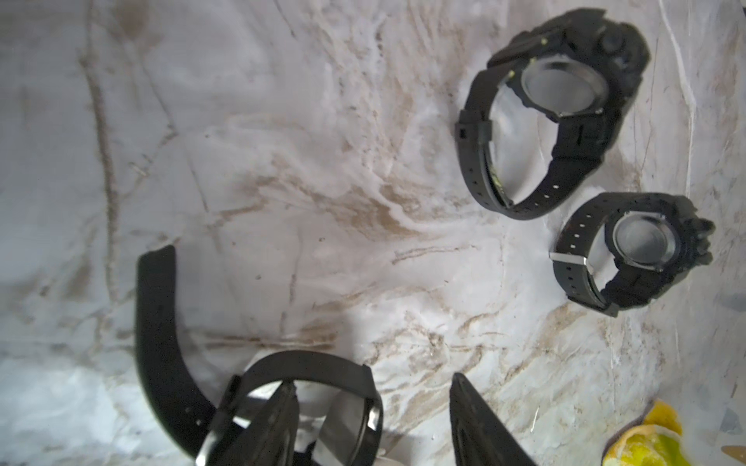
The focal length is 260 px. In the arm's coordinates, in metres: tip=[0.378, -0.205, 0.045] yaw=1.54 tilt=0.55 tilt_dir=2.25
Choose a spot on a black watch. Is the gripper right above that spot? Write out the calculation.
Black watch: at (571, 66)
Where the gripper would land: (340, 349)
Offset right in the picture ≈ 0.094 m
Offset up in the picture ≈ 0.119 m
Picture right, in the arm's axes = (cos(yaw), sin(yaw)) = (cos(1.54), sin(1.54)) = (0.031, 1.000)
Picture up, in the arm's axes = (-sin(yaw), cos(yaw)) = (-1.000, 0.031)
Move = offset right × picture right + offset up × picture up = 0.094 × (0.031, 1.000) + 0.119 × (-1.000, 0.031) = (-0.116, 0.098) m
New position = tip + move = (0.378, -0.205) + (-0.116, 0.098) = (0.262, -0.107) m
Distance to move = √((-0.116)² + 0.098²) = 0.152 m
Lined up (within 0.02 m)? 0.152 ≥ 0.02, so no
